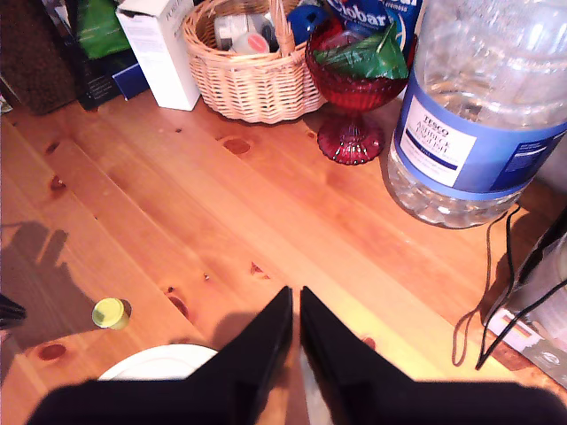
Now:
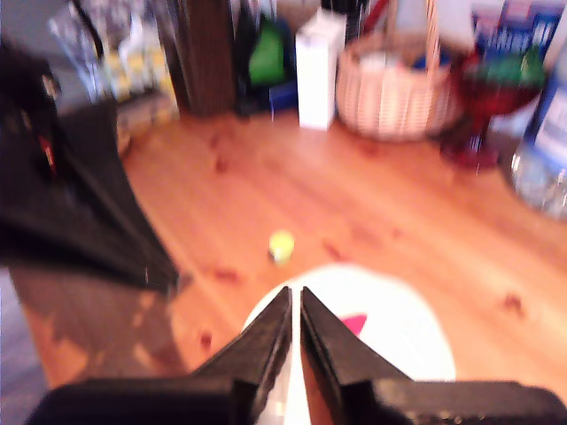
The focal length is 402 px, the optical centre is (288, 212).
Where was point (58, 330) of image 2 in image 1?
out of view
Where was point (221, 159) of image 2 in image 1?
[57, 177]
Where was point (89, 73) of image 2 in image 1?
out of view
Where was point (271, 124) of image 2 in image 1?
[124, 113]
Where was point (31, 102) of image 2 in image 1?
out of view
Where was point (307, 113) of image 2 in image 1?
[163, 98]
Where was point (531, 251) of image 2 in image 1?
[397, 274]
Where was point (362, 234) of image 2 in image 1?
[215, 271]
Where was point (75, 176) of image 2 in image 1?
out of view
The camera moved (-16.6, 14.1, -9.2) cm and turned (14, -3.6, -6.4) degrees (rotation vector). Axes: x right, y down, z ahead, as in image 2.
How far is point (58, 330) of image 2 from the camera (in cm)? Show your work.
In image 1: out of view, so can't triangulate
Estimated depth ≈ 43.4 cm
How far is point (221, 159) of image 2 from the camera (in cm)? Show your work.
In image 1: (57, 177)
Lens distortion: small
Without the rotation = (57, 177) rotated by (-14, 3.6, 6.4) degrees = (89, 252)
Parallax in x = 89 − 221 = -132 px
Pixels from centre = 89 − 288 = -199 px
Depth = (focal length × move right − pixels from centre × move ahead) ÷ parallax = (402 × (-16.6) − (-199) × (-9.2)) ÷ (-132) = (-6673.2 − 1830.8) ÷ (-132) = -8504 ÷ (-132) = 64.4 cm
